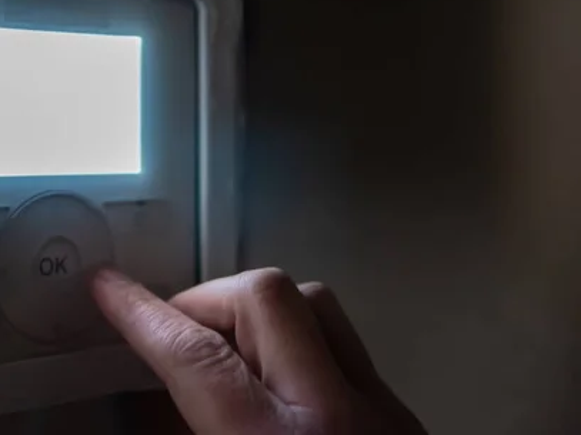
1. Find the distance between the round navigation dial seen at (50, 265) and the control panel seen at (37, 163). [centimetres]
3.2
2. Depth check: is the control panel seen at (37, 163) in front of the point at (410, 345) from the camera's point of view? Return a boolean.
true
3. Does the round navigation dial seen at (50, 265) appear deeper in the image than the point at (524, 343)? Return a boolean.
false
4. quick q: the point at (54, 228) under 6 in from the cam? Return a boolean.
false
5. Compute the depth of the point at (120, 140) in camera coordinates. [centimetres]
36.7
